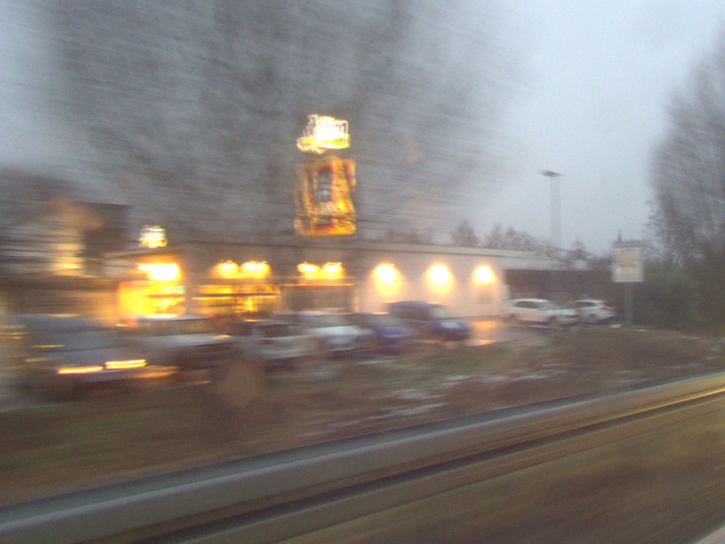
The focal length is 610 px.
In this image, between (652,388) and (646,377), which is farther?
(646,377)

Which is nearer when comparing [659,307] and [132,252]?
[132,252]

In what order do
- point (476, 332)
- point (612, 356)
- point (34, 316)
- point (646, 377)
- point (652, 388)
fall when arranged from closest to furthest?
point (34, 316)
point (652, 388)
point (646, 377)
point (612, 356)
point (476, 332)

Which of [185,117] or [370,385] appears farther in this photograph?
[370,385]

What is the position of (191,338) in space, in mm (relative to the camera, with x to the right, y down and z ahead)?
(-1627, 618, 6128)

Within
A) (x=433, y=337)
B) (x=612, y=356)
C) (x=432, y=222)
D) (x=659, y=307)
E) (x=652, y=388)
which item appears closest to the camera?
(x=432, y=222)

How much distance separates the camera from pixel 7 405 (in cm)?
1430

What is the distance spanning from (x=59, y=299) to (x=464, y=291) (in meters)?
33.9

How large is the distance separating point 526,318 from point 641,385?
1741 centimetres

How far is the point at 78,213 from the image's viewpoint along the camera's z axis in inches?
217

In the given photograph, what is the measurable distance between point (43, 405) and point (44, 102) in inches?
413

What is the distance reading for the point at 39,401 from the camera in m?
14.5

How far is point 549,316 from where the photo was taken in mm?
32984

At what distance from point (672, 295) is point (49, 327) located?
1405 inches

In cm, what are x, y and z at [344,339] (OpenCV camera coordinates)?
(-57, 226, 2130)

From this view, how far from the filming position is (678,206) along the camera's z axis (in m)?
12.0

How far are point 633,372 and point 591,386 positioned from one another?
3707 millimetres

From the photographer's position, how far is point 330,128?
5270mm

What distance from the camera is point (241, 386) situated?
16780 millimetres

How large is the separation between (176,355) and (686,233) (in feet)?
36.3

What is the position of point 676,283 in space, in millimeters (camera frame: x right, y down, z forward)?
(20229, 726, 36790)

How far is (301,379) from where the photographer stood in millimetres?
17789

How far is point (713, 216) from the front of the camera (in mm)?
11256
